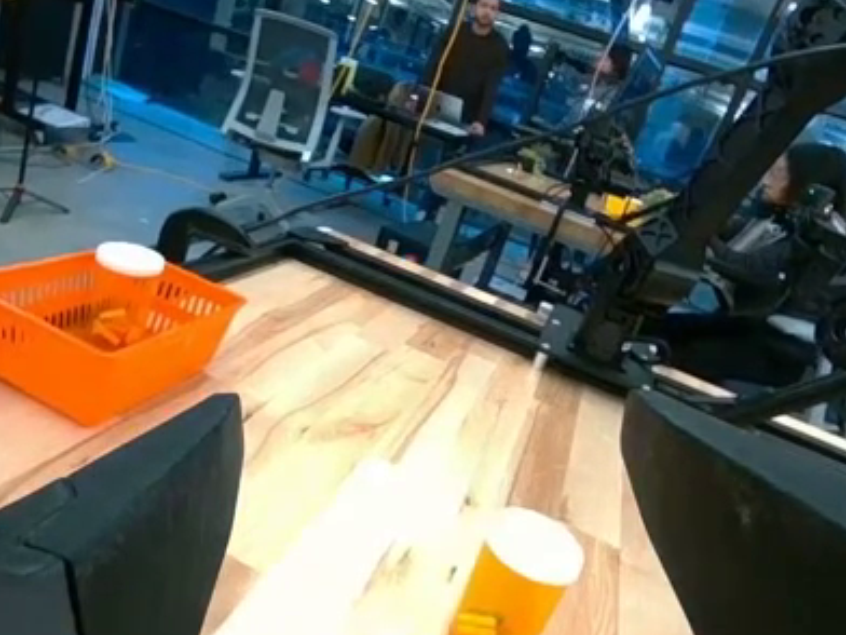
Question: How far is the white cap seen at <124, 255> from the end effector fingertips?
(A) 98.9 centimeters
(B) 63.7 centimeters
(C) 26.4 centimeters
(D) 41.0 centimeters
Answer: (D)

Question: In the left-right direction, how far is the basket seen at <96, 379> from the fingers?
(A) 16.3 centimeters right
(B) 16.3 centimeters left
Answer: (B)

